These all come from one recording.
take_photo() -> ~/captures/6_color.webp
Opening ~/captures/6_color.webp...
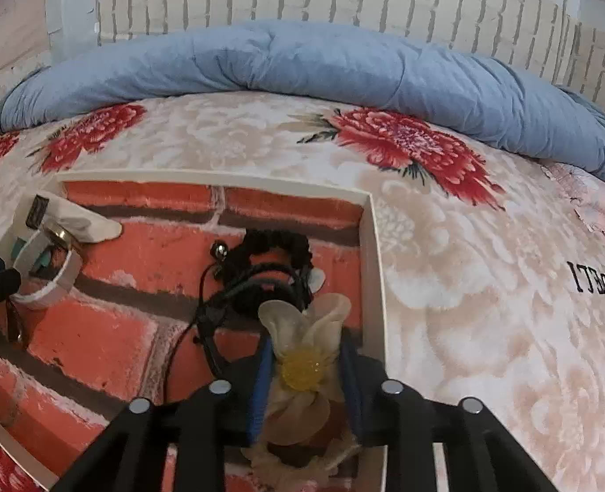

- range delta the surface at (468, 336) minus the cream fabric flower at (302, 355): 4.9 centimeters
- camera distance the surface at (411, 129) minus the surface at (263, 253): 21.2 centimeters
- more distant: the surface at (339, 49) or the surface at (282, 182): the surface at (339, 49)
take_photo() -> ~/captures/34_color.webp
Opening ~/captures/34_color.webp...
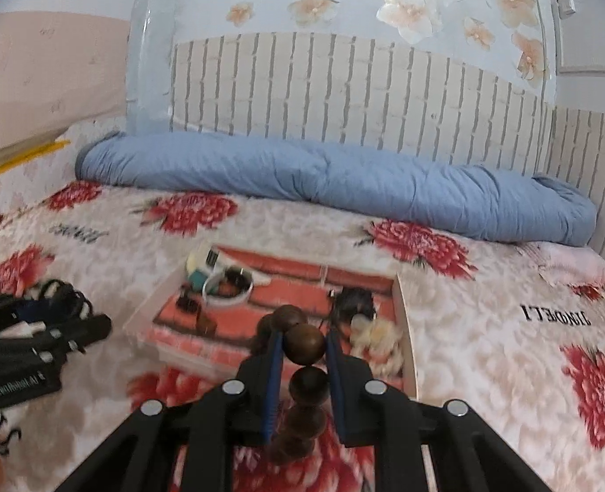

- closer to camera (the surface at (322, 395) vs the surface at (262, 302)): the surface at (322, 395)
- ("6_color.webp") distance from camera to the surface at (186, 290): 16.5 centimeters
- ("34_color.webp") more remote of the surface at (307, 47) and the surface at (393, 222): the surface at (307, 47)
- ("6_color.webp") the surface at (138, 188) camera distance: 21.2 centimeters
